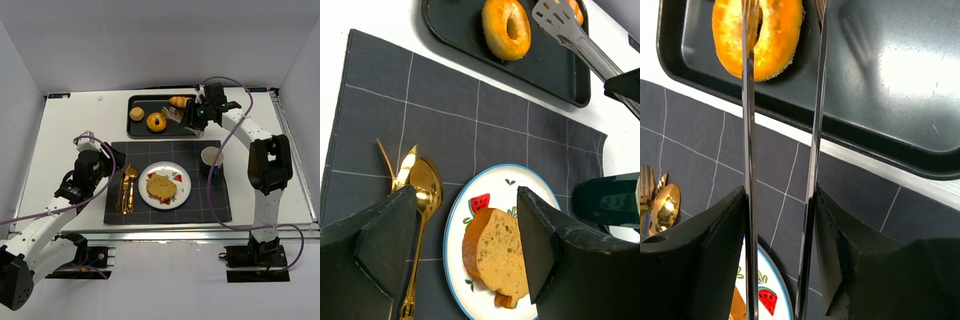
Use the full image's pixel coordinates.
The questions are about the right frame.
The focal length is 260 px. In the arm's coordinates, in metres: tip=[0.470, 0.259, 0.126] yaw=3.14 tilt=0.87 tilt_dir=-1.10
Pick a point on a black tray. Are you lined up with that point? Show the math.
Black tray: pixel (951, 166)
Going straight down, the gripper lands at: (838, 169)
Error right in the image ≈ 0.087 m
Error up in the image ≈ 0.010 m
Image right, in the arm's axes = (cos(yaw), sin(yaw)) = (cos(3.14), sin(3.14)) = (-1.000, 0.002)
Image up, in the arm's axes = (-sin(yaw), cos(yaw)) = (-0.002, -1.000)
Move = error right · image right + error up · image up = 0.087 · (-1.000, 0.002) + 0.010 · (-0.002, -1.000) = (-0.087, -0.010) m
New position = tip + move = (0.470, 0.259) + (-0.087, -0.010) = (0.383, 0.249) m
Distance to move = √((-0.087)² + (-0.010)²) = 0.088 m
Lined up (within 0.02 m)? 0.088 ≥ 0.02, so no
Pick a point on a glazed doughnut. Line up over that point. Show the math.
Glazed doughnut: pixel (771, 29)
Going straight down, the gripper lands at: (838, 169)
Error right in the image ≈ -0.046 m
Error up in the image ≈ 0.114 m
Image right, in the arm's axes = (cos(yaw), sin(yaw)) = (cos(3.14), sin(3.14)) = (-1.000, 0.002)
Image up, in the arm's axes = (-sin(yaw), cos(yaw)) = (-0.002, -1.000)
Move = error right · image right + error up · image up = -0.046 · (-1.000, 0.002) + 0.114 · (-0.002, -1.000) = (0.046, -0.114) m
New position = tip + move = (0.470, 0.259) + (0.046, -0.114) = (0.516, 0.145) m
Distance to move = √(0.046² + (-0.114)²) = 0.123 m
Lined up to begin with (within 0.02 m)? 0.123 ≥ 0.02, so no
